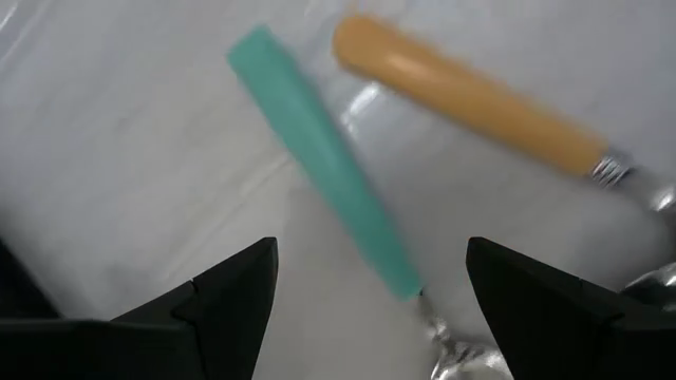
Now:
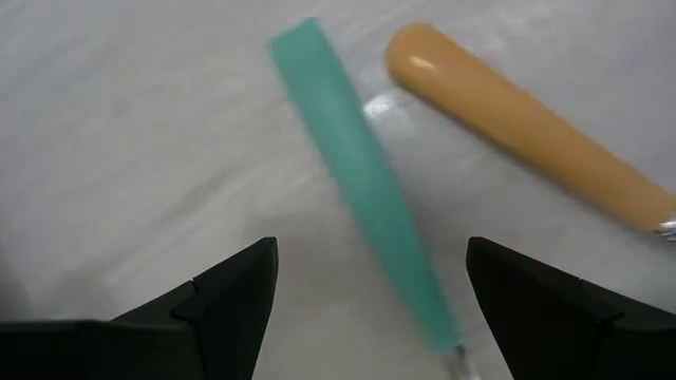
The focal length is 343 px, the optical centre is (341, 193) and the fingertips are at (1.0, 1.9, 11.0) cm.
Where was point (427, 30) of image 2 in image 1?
[365, 21]
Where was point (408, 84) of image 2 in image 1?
[359, 71]
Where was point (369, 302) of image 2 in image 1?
[354, 264]
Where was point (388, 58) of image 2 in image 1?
[335, 49]
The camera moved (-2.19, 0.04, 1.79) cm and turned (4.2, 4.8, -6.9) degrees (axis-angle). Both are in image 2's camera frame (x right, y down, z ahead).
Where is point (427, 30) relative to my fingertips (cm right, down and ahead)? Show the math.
In image 1: (365, 21)
Lens distortion: small
Corrected for the turn = (365, 21) rotated by (-4.2, -4.8, 6.9) degrees = (354, 54)
Shift in x = 354 - 427 = -73 px
Pixels from centre = 354 - 341 = 13 px
Depth = (focal length × move right - pixels from centre × move ahead) / shift = (343 × (-2.19) - 13 × 1.79) / (-73) = (-751.17 - 23.27) / (-73) = -774.44 / (-73) = 10.6 cm
Right of the camera = (x - centre x) × depth / focal length = (427 - 341) × 10.6 / 343 = 2.7 cm
Down from the camera = (y - centre y) × depth / focal length = (30 - 193) × 10.6 / 343 = -5.0 cm
From the fingertips = (right, down, depth) - fingertips = (2.7, -5.0, 10.6) - (1.0, 1.9, 11.0) = (1.7, -6.9, -0.4) cm
Would closing now pinch that exact spot? no
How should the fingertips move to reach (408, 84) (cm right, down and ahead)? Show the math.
In image 1: (359, 71)
Lens distortion: small
Corrected for the turn = (359, 71) rotated by (-4.2, -4.8, 6.9) degrees = (343, 100)
Shift in x = 343 - 408 = -65 px
Pixels from centre = 343 - 341 = 2 px
Depth = (focal length × move right - pixels from centre × move ahead) / shift = (343 × (-2.19) - 2 × 1.79) / (-65) = (-751.17 - 3.58) / (-65) = -754.75 / (-65) = 11.6 cm
Right of the camera = (x - centre x) × depth / focal length = (408 - 341) × 11.6 / 343 = 2.3 cm
Down from the camera = (y - centre y) × depth / focal length = (84 - 193) × 11.6 / 343 = -3.7 cm
From the fingertips = (right, down, depth) - fingertips = (2.3, -3.7, 11.6) - (1.0, 1.9, 11.0) = (1.3, -5.6, 0.6) cm
Would closing now pinch that exact spot? no
